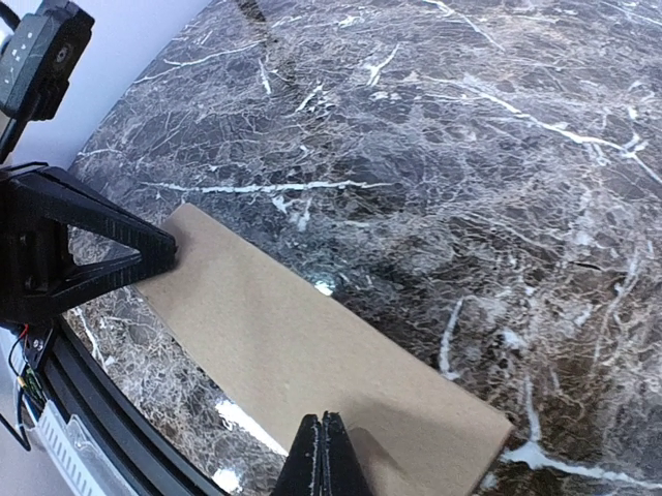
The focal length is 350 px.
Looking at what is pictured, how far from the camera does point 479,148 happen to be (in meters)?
0.23

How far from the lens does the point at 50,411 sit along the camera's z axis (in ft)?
0.88

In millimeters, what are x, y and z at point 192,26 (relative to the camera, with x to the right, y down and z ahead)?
(-244, -423, 552)

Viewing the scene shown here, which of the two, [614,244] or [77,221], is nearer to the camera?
[77,221]

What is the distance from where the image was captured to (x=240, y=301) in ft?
0.45

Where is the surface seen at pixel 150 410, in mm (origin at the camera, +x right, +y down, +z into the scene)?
(-133, 126, 235)

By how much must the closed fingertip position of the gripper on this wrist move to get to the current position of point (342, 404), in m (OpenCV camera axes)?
(0.006, -0.003, 0.010)

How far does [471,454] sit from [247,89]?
392 mm

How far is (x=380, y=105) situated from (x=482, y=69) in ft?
0.33

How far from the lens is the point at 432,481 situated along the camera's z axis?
0.08 meters

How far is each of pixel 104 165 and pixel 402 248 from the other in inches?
16.72

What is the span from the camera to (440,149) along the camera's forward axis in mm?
245

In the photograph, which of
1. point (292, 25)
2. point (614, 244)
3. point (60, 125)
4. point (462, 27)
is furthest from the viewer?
point (60, 125)

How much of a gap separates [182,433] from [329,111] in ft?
0.95

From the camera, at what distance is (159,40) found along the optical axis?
22.07 inches

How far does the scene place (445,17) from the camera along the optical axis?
315 mm

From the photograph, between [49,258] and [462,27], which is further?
[462,27]

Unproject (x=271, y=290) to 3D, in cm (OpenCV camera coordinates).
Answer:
(-1.9, 1.6, 13.4)

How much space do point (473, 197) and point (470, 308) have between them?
2.98 inches

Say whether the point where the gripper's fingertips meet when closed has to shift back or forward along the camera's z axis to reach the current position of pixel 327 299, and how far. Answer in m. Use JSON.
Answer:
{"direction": "forward", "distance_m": 0.031}

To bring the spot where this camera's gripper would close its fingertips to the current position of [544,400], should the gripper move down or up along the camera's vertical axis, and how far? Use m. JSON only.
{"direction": "down", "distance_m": 0.030}

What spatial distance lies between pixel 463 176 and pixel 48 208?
0.24m

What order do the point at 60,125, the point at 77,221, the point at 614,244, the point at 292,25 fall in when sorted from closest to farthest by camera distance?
1. the point at 77,221
2. the point at 614,244
3. the point at 292,25
4. the point at 60,125

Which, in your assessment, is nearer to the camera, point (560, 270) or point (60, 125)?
point (560, 270)

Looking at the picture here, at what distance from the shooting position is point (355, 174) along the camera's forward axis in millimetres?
262

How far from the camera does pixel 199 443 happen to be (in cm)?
21.1

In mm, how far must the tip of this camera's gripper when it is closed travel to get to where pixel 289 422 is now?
17
